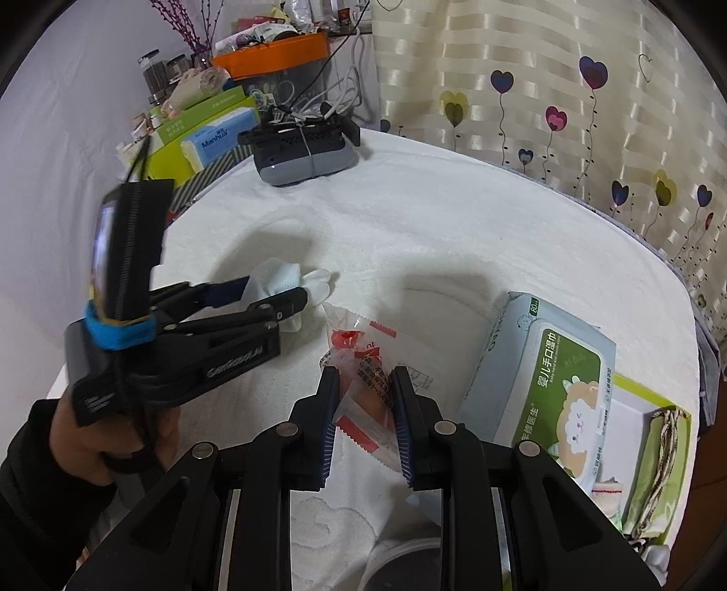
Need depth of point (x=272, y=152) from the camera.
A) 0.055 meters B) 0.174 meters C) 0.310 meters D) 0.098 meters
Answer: C
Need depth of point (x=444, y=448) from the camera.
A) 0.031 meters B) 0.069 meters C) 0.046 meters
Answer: B
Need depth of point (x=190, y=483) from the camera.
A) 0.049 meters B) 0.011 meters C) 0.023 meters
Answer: A
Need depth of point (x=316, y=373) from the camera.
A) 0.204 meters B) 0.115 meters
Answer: A
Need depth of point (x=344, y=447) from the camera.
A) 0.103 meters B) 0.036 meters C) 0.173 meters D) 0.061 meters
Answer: C
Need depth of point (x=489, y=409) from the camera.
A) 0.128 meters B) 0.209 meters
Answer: A
